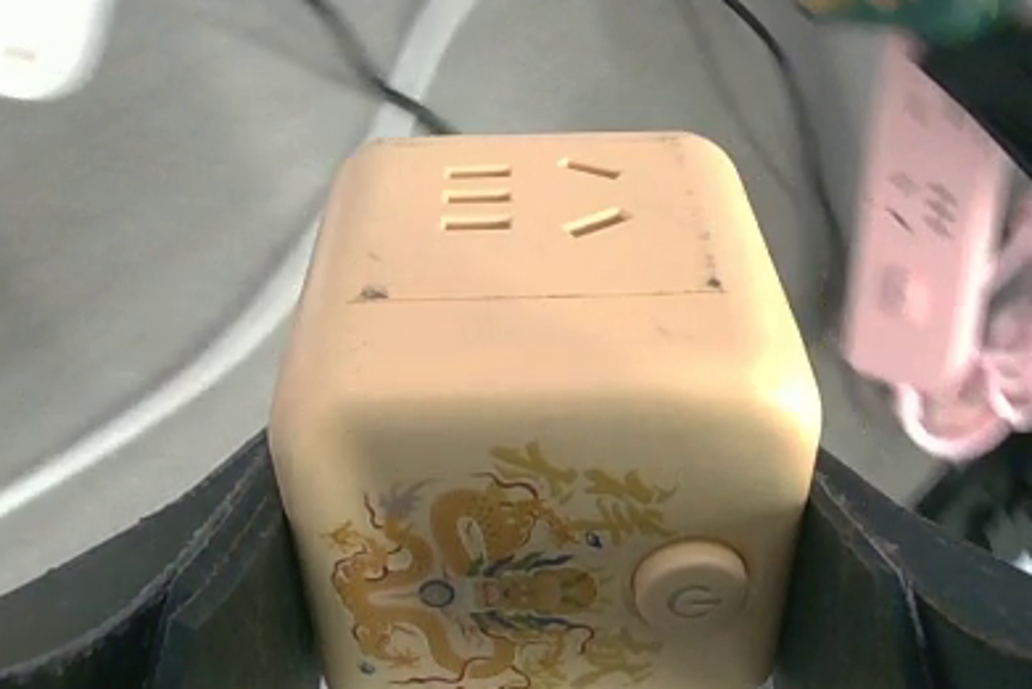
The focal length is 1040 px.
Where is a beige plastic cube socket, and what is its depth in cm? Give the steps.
Location: (545, 426)
Edges: (270, 433), (819, 422)
Span in the image = √((819 - 270)² + (433 - 422)²) = 549 px
True span ≈ 5.5 cm
Depth = focal length · true span / span in the image = 1040 · 5.5 / 549 = 10.4 cm
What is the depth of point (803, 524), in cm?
11.5
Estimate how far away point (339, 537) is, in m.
0.107
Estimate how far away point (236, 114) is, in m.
0.282
